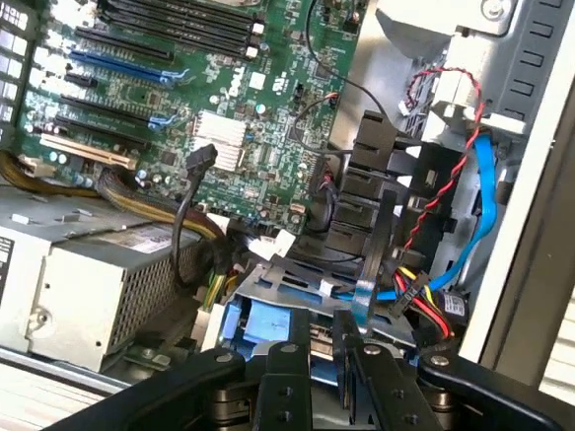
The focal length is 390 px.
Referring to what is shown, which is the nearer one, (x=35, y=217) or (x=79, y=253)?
(x=79, y=253)

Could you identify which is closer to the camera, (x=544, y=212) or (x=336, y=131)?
(x=544, y=212)

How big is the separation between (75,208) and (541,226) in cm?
31.7

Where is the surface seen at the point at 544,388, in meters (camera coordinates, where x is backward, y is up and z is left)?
(-0.364, -0.166, -0.247)

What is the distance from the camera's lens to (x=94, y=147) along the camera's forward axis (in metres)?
0.359

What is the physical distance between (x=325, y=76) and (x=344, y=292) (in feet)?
0.626

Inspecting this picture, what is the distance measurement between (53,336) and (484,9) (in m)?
0.333

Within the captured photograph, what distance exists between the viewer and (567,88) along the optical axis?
0.184 m

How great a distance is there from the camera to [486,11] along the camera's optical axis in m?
0.251

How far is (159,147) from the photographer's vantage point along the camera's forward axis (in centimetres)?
35.9

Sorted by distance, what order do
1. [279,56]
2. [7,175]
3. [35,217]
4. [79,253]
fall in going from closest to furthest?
[79,253]
[35,217]
[7,175]
[279,56]

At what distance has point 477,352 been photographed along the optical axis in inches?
7.66

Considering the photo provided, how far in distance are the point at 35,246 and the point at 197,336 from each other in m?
0.118

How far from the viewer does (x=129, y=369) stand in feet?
0.768

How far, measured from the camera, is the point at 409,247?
0.258 m

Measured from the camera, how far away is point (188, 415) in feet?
0.302

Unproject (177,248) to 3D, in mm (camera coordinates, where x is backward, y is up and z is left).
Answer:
(-273, -23, 77)
